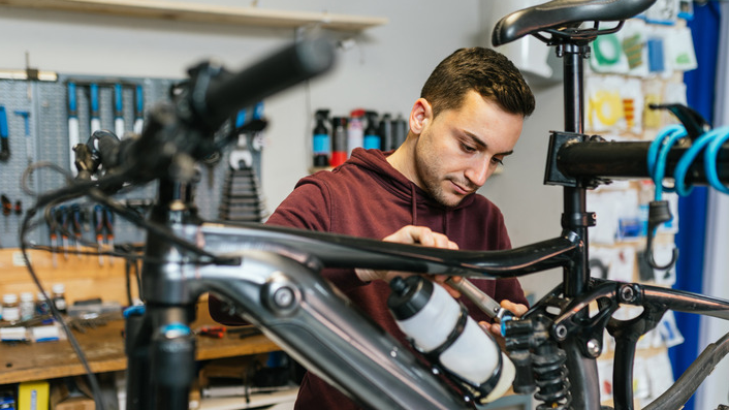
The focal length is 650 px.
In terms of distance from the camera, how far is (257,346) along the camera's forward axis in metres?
2.36

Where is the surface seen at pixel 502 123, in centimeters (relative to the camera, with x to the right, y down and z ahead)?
(26, -15, 123)

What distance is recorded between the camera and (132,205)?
2587mm

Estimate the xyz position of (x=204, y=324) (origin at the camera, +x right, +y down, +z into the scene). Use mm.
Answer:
(-631, 474, 2583)

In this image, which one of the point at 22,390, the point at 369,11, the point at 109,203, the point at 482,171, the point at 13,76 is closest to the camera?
the point at 109,203

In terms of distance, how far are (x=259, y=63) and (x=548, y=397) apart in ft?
1.93

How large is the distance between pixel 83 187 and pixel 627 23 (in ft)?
8.68

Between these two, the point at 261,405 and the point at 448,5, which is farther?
the point at 448,5

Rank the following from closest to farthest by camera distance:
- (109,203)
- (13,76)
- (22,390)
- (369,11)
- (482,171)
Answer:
(109,203)
(482,171)
(22,390)
(13,76)
(369,11)

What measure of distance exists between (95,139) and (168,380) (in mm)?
333

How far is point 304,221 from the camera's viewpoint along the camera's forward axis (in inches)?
47.2

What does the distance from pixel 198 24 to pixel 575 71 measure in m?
2.32

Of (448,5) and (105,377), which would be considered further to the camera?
(448,5)

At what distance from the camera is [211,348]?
7.45 feet

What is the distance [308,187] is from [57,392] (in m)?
1.46

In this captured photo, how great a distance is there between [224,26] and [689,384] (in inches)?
99.1

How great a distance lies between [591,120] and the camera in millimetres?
2660

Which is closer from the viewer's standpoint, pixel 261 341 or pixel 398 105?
pixel 261 341

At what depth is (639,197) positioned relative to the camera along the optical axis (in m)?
2.83

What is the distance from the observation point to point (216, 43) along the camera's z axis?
297 cm

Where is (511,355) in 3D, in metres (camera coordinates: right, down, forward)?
(0.18, 0.19, 0.81)

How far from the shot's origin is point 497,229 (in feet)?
4.84

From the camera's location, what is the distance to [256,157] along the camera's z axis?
3.02 metres
